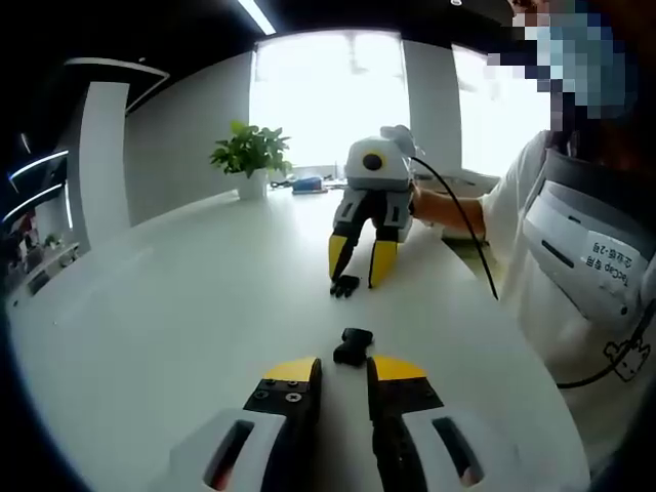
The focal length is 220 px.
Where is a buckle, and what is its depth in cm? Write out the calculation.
Pixel: (344, 287)
Opposite edges: (331, 286), (358, 286)
Size in pixels = 358 - 331 = 27 px
Real size ≈ 2.7 cm
Distance from the camera = focal length * real size / size in pixels = 220 * 2.7 / 27 = 22.0 cm
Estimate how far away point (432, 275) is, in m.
0.236
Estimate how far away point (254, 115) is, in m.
2.027
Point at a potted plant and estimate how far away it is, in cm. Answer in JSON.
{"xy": [251, 156], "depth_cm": 80.8}
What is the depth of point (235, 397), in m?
0.103
